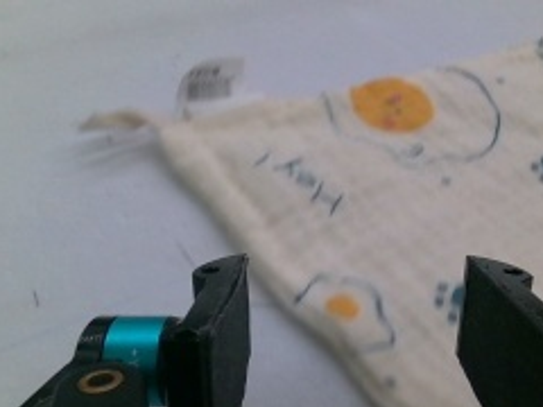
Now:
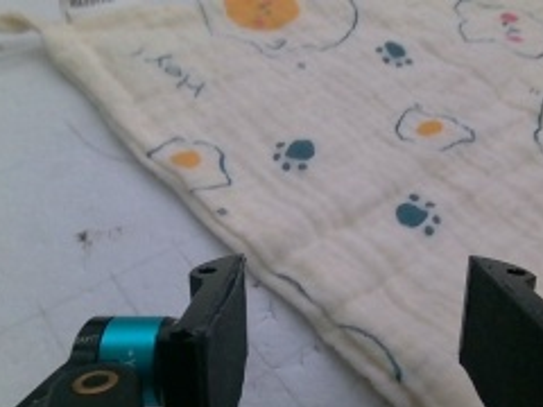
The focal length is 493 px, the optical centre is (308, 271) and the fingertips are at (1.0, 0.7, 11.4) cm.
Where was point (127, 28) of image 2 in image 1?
[249, 126]
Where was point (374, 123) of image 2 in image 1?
out of view
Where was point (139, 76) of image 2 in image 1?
[269, 190]
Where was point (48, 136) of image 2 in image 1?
[160, 262]
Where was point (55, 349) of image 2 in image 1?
out of view
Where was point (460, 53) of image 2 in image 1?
out of view
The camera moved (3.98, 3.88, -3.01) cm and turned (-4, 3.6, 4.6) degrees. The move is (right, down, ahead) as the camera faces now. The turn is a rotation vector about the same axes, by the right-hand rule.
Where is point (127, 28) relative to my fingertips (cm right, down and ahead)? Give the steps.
In image 1: (249, 126)
Lens distortion: small
Without the rotation = (249, 126) rotated by (4, -3.6, -4.6) degrees = (202, 93)
Parallax in x = 202 − 127 = 75 px
Pixels from centre = 202 − 308 = -106 px
Depth = (focal length × move right − pixels from centre × move ahead) / parallax = (493 × 3.98 − (-106) × (-3.01)) / 75 = (1962.14 − 319.06) / 75 = 1643.08 / 75 = 21.9 cm
Right of the camera = (x − centre x) × depth / focal length = (127 − 308) × 21.9 / 493 = -8.0 cm
Down from the camera = (y − centre y) × depth / focal length = (28 − 271) × 21.9 / 493 = -10.8 cm
Offset = (right, down, depth) − fingertips = (-8.0, -10.8, 21.9) − (1.0, 0.7, 11.4) = (-9.0, -11.5, 10.5) cm
Between the fingers? no
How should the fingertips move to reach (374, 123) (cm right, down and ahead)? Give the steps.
In image 1: out of view, so can't triangulate
Depth ≈ 19.2 cm
Right of the camera = (x − centre x) × depth / focal length = (374 − 308) × 19.2 / 493 = 2.6 cm
Down from the camera = (y − centre y) × depth / focal length = (123 − 271) × 19.2 / 493 = -5.8 cm
Offset = (right, down, depth) − fingertips = (2.6, -5.8, 19.2) − (1.0, 0.7, 11.4) = (1.6, -6.5, 7.8) cm
Between the fingers? no
